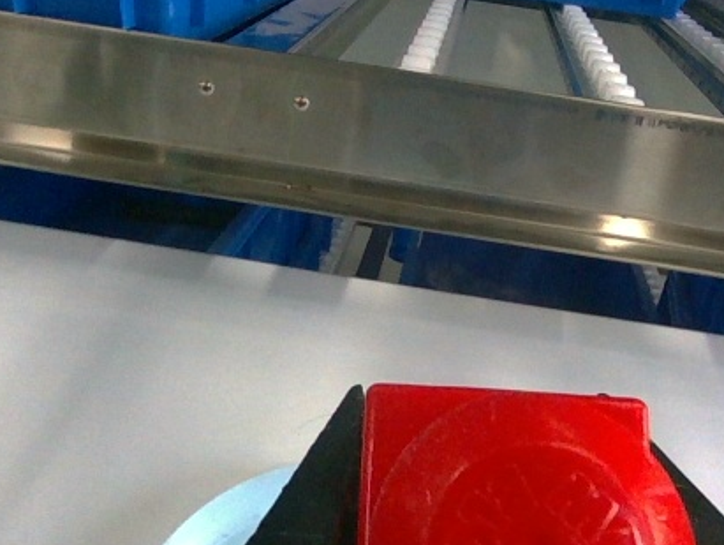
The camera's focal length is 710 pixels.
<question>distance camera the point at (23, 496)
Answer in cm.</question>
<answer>38.5 centimeters</answer>
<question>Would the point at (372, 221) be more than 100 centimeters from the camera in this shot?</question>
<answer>No</answer>
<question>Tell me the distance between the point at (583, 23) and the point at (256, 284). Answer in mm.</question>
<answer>475 millimeters</answer>
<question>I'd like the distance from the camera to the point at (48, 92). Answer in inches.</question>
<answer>17.0 inches</answer>
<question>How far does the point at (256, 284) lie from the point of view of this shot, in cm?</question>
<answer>51.8 centimeters</answer>
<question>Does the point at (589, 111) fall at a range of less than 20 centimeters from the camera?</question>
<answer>No</answer>
